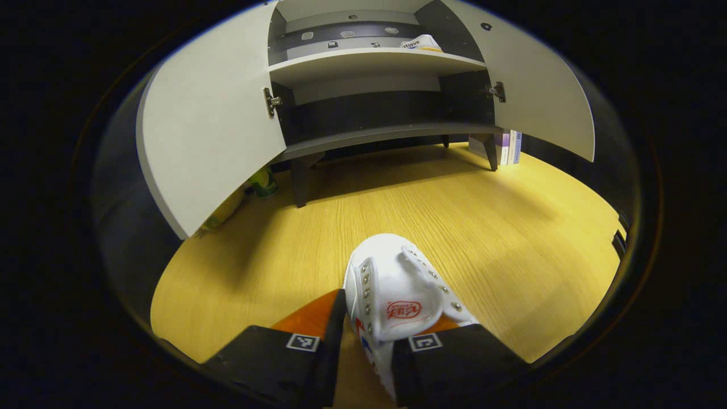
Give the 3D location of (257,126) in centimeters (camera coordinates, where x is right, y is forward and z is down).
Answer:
(-14.6, 19.5, -12.6)

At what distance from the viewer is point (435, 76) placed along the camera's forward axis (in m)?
0.417

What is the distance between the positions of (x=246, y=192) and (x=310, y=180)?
0.241 metres

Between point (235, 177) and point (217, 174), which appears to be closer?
point (217, 174)

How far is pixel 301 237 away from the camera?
285 millimetres

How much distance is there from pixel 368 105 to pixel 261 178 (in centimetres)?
39.4

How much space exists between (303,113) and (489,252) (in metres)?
0.592

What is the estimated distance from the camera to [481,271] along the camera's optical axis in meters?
0.172

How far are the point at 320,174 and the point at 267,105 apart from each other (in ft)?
1.010

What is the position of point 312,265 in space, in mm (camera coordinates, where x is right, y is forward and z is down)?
(-69, 230, 91)

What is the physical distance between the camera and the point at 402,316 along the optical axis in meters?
0.099

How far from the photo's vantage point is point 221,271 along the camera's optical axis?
0.228 m

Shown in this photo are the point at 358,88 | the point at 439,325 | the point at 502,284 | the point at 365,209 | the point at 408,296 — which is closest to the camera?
the point at 439,325

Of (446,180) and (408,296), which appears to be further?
(446,180)

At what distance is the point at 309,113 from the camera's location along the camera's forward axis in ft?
1.536

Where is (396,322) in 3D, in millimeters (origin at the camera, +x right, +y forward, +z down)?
(21, 94, 85)

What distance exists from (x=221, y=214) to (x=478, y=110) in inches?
28.39

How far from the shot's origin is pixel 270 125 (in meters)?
0.238

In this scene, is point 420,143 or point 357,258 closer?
point 357,258

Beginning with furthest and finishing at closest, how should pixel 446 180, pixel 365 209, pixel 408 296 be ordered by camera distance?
pixel 446 180 > pixel 365 209 > pixel 408 296

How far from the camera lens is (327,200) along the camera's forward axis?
0.375 m

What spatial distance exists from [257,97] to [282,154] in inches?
5.01

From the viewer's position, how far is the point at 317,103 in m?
0.454
